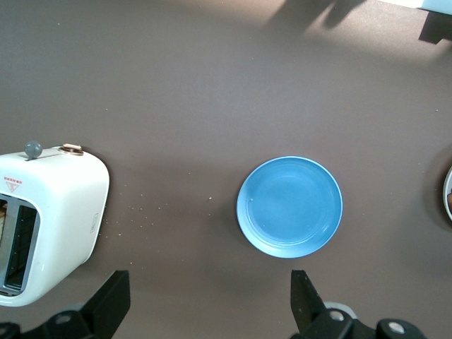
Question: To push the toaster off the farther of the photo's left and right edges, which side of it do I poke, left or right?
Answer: Left.

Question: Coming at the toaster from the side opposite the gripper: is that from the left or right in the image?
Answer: Left.

